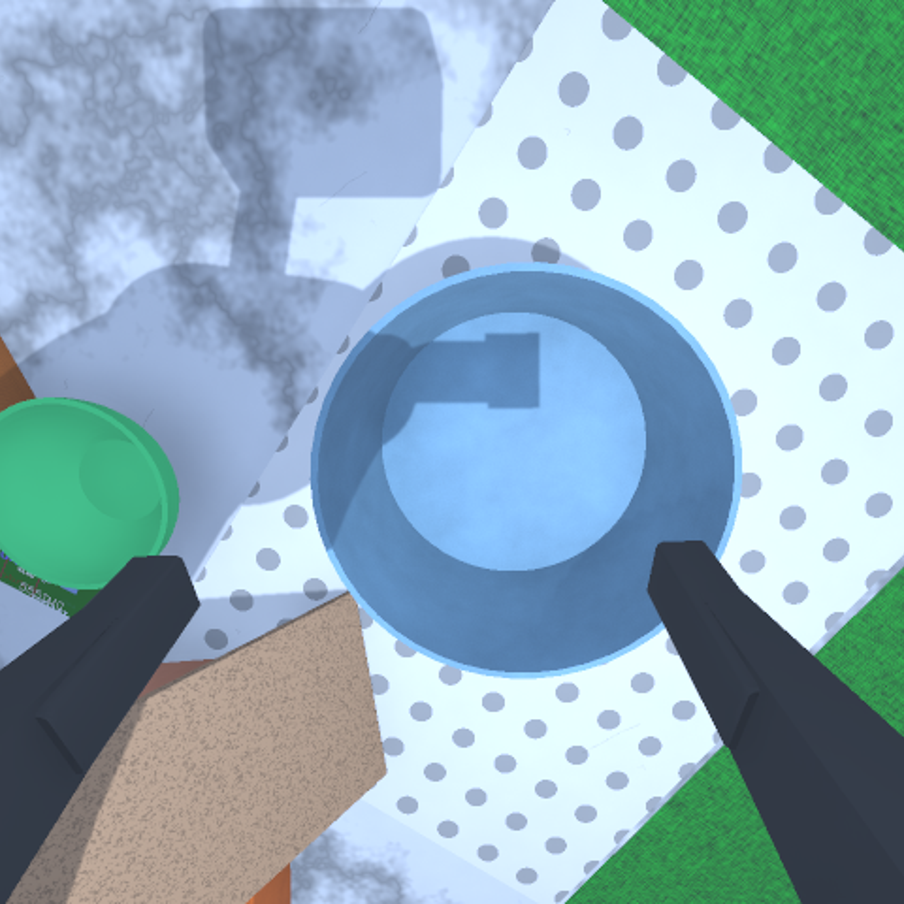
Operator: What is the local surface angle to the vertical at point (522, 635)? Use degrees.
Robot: Around 3 degrees.
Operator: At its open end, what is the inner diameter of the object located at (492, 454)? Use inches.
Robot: Around 7.0 inches.
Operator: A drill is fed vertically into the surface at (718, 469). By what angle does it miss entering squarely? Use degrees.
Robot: Around 89 degrees.
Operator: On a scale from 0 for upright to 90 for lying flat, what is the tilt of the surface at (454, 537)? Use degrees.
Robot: Around 90 degrees.
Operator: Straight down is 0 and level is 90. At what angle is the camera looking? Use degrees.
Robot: Around 13 degrees.
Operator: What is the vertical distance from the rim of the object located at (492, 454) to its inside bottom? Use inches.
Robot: Around 3.6 inches.
